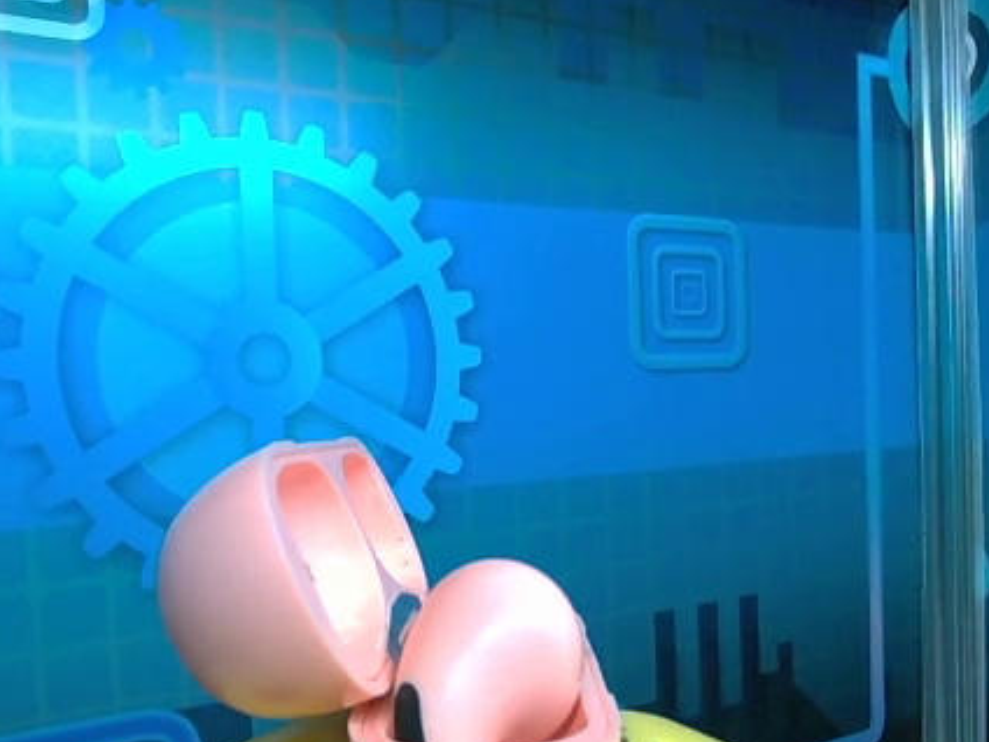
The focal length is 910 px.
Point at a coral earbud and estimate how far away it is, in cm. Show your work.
Position in the image: (495, 649)
Endpoints: (402, 651), (583, 661)
Span in the image = sqrt((583 - 402)^2 + (661 - 651)^2) = 181 px
Actual span: about 1.5 cm
Distance = focal length * actual span / span in the image = 910 * 1.5 / 181 = 7.5 cm
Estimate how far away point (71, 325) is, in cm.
48.9
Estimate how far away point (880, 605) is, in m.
0.796
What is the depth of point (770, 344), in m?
0.734
